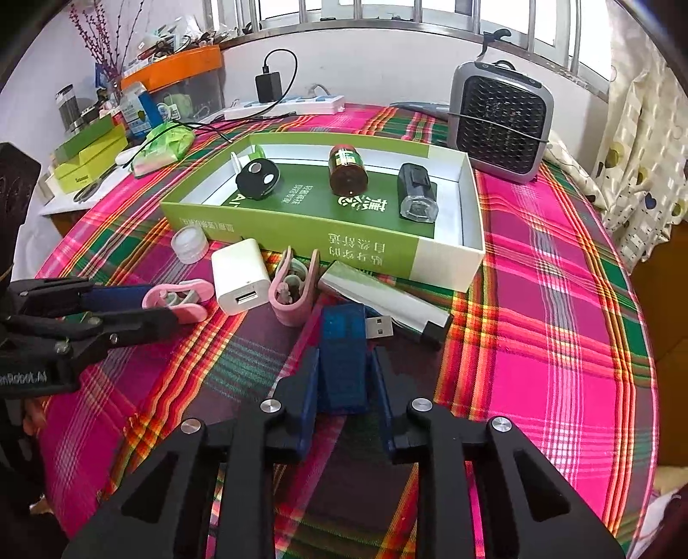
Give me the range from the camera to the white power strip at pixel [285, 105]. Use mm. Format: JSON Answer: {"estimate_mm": 404}
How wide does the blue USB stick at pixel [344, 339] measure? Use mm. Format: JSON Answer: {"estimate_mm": 21}
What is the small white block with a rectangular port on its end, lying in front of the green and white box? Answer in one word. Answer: Charger
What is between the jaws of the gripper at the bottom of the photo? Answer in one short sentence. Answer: A blue USB stick is between the gripper's jaws.
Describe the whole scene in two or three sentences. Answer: A robot gripper reaches over a table covered with a colourful plaid cloth. Several small items, including a white charger and a silver tube, lie in front of a shallow green and white box that holds a brown jar and other small things. Behind it are a grey appliance, some clutter, a patterned curtain and a barred window.
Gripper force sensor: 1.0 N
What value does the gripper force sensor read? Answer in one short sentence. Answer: The gripper force sensor reads 1.0 N.
